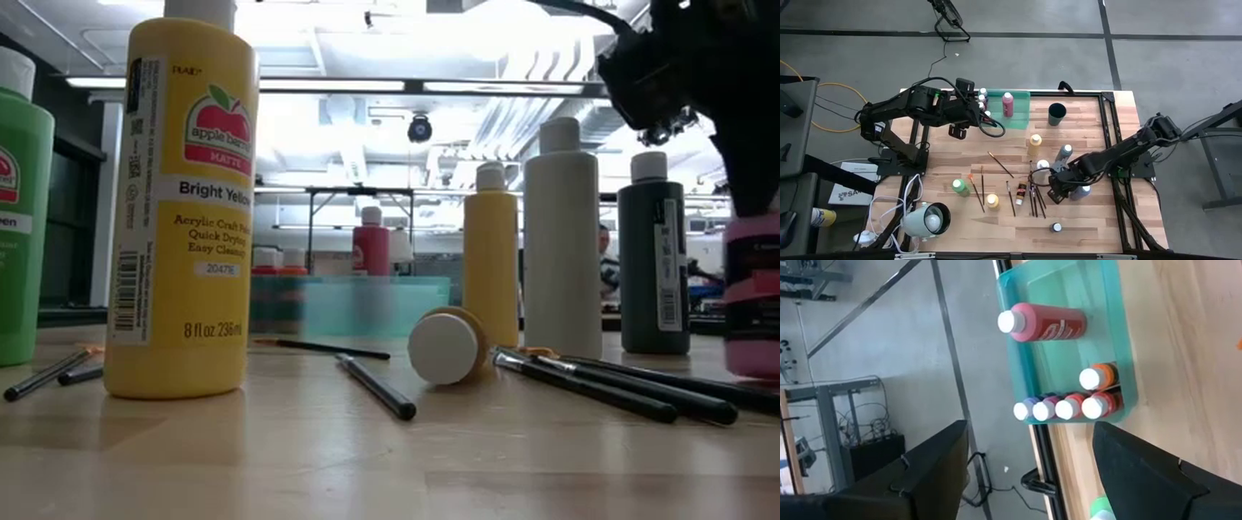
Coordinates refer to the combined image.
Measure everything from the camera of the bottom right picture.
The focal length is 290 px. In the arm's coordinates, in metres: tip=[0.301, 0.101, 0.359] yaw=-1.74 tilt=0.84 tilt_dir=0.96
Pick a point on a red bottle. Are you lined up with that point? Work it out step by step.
Red bottle: pixel (1043, 322)
Spot straight below the gripper: (1221, 398)
Error right in the picture ≈ -0.168 m
Error up in the picture ≈ 0.096 m
Picture right, in the arm's axes = (cos(yaw), sin(yaw)) = (cos(-1.74), sin(-1.74)) = (-0.168, -0.986)
Picture up, in the arm's axes = (-sin(yaw), cos(yaw)) = (0.986, -0.168)
Move = error right * picture right + error up * picture up = -0.168 * (-0.168, -0.986) + 0.096 * (0.986, -0.168) = (0.123, 0.150) m
New position = tip + move = (0.301, 0.101) + (0.123, 0.150) = (0.424, 0.251) m
Length of the move = sqrt(0.123^2 + 0.150^2) = 0.194 m
Lined up (within 0.02 m)? 0.194 >= 0.02, so no
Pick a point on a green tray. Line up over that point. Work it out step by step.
Green tray: pixel (1106, 276)
Spot straight below the gripper: (1221, 398)
Error right in the picture ≈ -0.127 m
Error up in the picture ≈ 0.168 m
Picture right, in the arm's axes = (cos(yaw), sin(yaw)) = (cos(-1.74), sin(-1.74)) = (-0.168, -0.986)
Picture up, in the arm's axes = (-sin(yaw), cos(yaw)) = (0.986, -0.168)
Move = error right * picture right + error up * picture up = -0.127 * (-0.168, -0.986) + 0.168 * (0.986, -0.168) = (0.187, 0.097) m
New position = tip + move = (0.301, 0.101) + (0.187, 0.097) = (0.488, 0.198) m
Length of the move = sqrt(0.187^2 + 0.097^2) = 0.211 m
Lined up before moving (within 0.02 m)? 0.211 >= 0.02, so no
